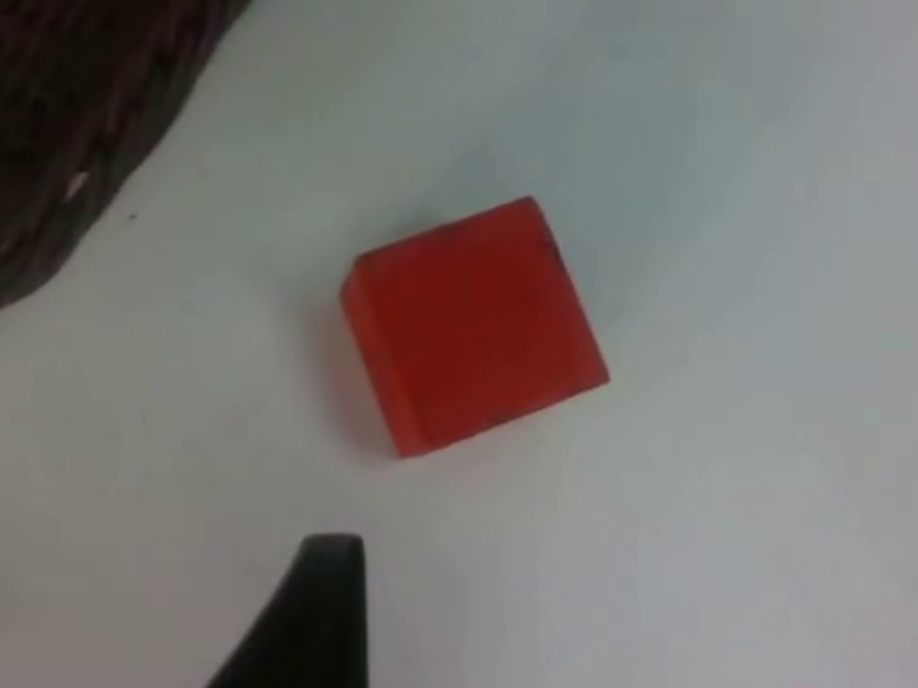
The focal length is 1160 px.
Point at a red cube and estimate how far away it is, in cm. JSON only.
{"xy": [463, 311], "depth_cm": 27.3}
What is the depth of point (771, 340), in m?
0.331
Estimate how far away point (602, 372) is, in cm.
27.5
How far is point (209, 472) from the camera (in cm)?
30.5
